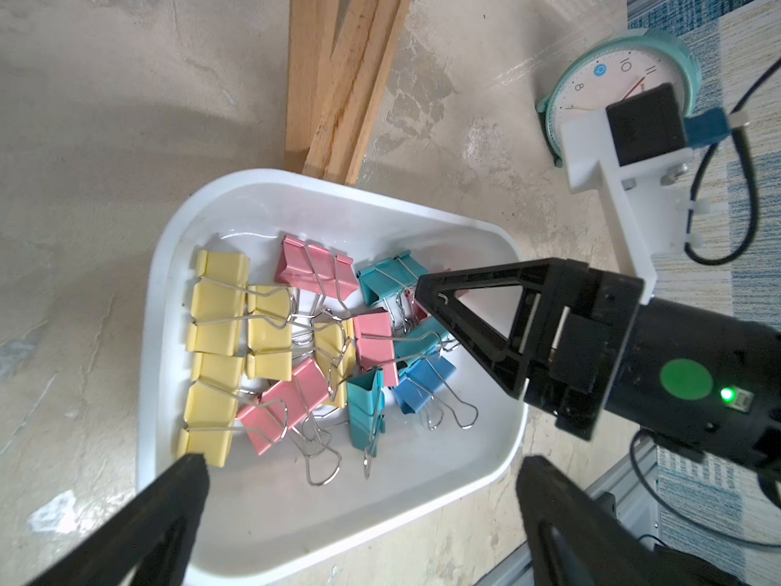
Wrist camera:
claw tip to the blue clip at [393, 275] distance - 15.0cm
